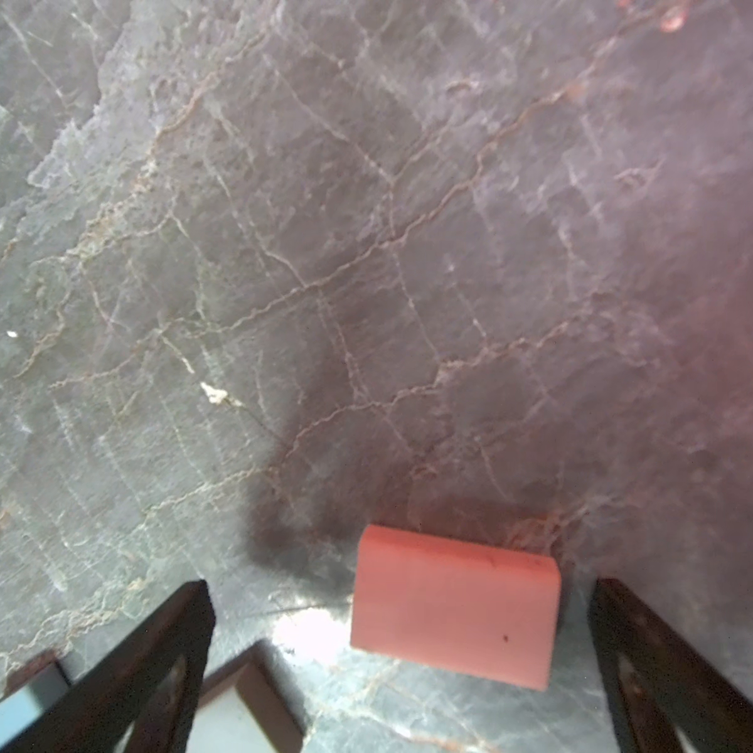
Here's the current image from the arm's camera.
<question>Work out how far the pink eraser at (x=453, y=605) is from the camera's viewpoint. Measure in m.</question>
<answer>0.094 meters.</answer>
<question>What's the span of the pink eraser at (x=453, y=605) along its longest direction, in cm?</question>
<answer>4.4 centimeters.</answer>
